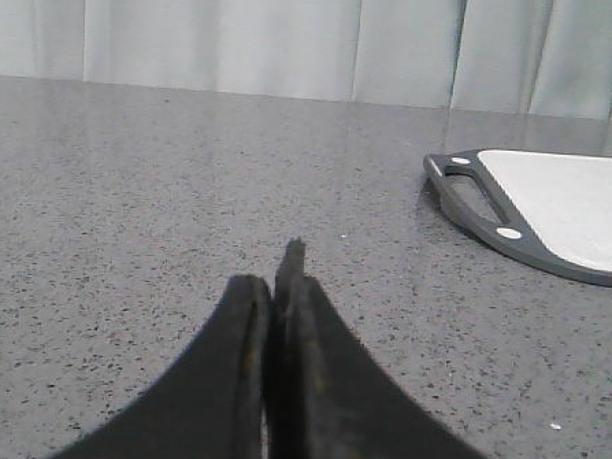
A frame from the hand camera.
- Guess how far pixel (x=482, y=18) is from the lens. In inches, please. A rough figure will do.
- Around 29 inches.
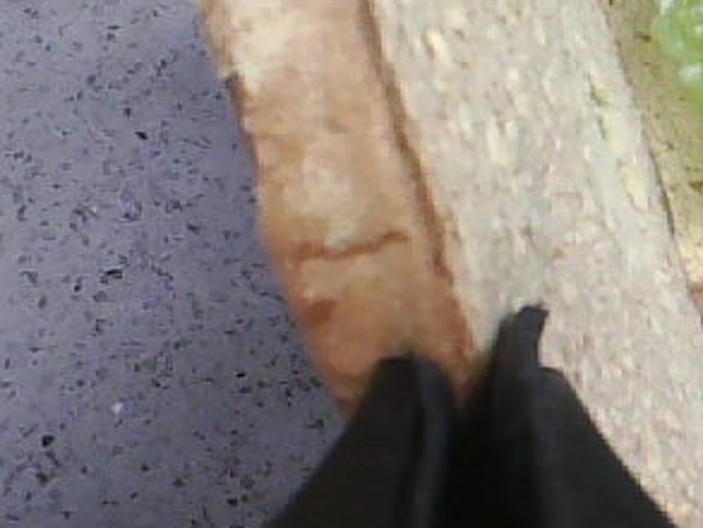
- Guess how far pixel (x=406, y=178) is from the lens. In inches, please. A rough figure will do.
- Around 5 inches.
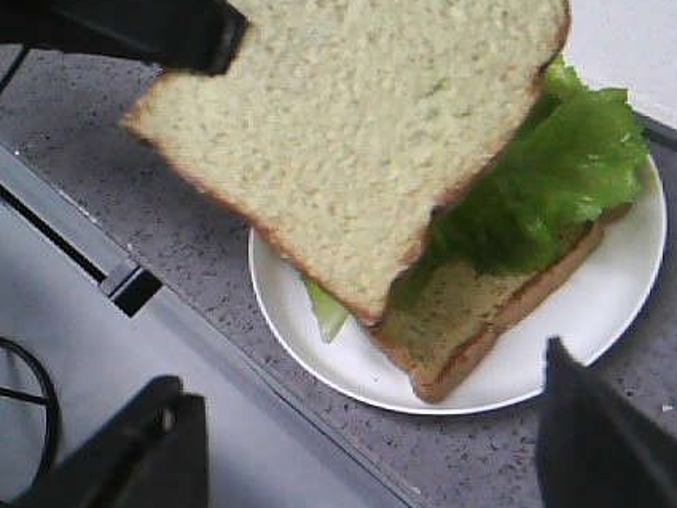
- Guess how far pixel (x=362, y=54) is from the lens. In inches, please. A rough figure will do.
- Around 10 inches.
